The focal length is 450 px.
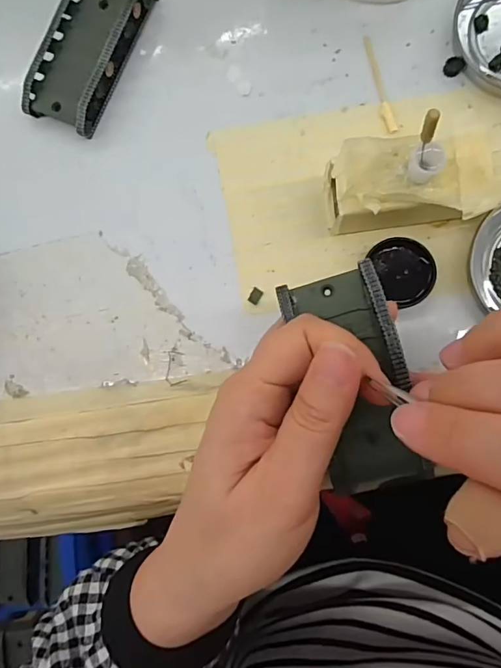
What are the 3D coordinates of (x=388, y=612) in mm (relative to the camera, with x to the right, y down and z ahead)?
(92, 185, 312)

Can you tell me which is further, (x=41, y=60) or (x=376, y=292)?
(x=41, y=60)

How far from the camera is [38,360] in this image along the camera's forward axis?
25.7cm

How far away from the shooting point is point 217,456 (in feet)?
0.561

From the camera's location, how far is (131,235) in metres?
0.257

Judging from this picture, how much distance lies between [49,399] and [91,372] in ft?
0.095

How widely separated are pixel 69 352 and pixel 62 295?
3.3 centimetres

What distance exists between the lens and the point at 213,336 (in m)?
0.248

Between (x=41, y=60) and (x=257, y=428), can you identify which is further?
(x=41, y=60)

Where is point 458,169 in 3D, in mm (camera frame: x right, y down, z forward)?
(95, -76, 210)

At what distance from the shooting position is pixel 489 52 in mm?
245

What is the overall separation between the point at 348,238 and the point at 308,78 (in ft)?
0.316

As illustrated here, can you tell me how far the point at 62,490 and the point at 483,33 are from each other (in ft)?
1.105

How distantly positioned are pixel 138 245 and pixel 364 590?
29.3cm

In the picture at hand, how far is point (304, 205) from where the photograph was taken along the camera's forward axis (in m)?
0.249

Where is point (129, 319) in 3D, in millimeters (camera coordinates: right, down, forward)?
(-68, -9, 253)

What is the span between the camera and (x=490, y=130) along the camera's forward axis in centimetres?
21.1

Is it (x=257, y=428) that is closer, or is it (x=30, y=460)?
(x=257, y=428)

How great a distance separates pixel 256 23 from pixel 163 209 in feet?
0.408

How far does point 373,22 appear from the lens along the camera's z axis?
25.1 centimetres

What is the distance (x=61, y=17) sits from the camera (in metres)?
0.254
